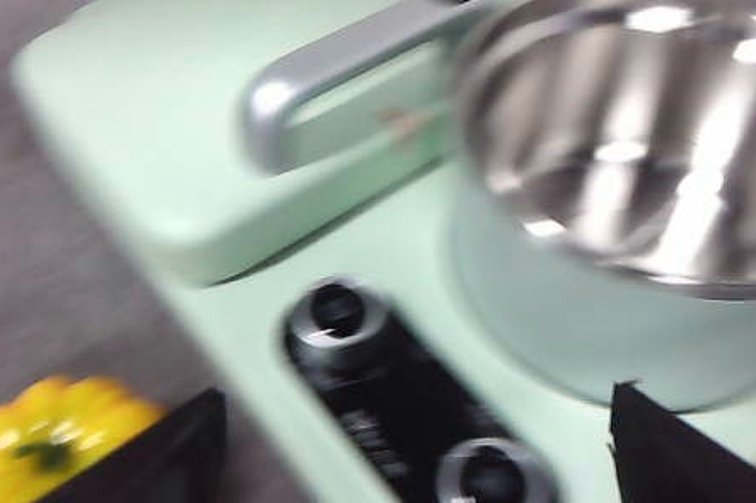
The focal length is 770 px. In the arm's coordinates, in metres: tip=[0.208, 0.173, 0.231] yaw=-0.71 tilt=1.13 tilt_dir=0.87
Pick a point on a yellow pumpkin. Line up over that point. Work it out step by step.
Yellow pumpkin: pixel (29, 444)
Where the gripper would land: below the image
Error right in the image ≈ -0.143 m
Error up in the image ≈ 0.073 m
Image right, in the arm's axes = (cos(yaw), sin(yaw)) = (cos(-0.71), sin(-0.71)) = (0.758, -0.652)
Image up, in the arm's axes = (-sin(yaw), cos(yaw)) = (0.652, 0.758)
Move = error right · image right + error up · image up = -0.143 · (0.758, -0.652) + 0.073 · (0.652, 0.758) = (-0.061, 0.149) m
New position = tip + move = (0.208, 0.173) + (-0.061, 0.149) = (0.147, 0.322) m
Distance to move = √((-0.061)² + 0.149²) = 0.161 m
Lined up to begin with (within 0.02 m)? 0.161 ≥ 0.02, so no
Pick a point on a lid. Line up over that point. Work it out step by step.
Lid: pixel (132, 89)
Where the gripper would land: below the image
Error right in the image ≈ -0.132 m
Error up in the image ≈ 0.224 m
Image right, in the arm's axes = (cos(yaw), sin(yaw)) = (cos(-0.71), sin(-0.71)) = (0.758, -0.652)
Image up, in the arm's axes = (-sin(yaw), cos(yaw)) = (0.652, 0.758)
Move = error right · image right + error up · image up = -0.132 · (0.758, -0.652) + 0.224 · (0.652, 0.758) = (0.046, 0.256) m
New position = tip + move = (0.208, 0.173) + (0.046, 0.256) = (0.254, 0.429) m
Distance to move = √(0.046² + 0.256²) = 0.260 m
Lined up to begin with (within 0.02 m)? 0.260 ≥ 0.02, so no
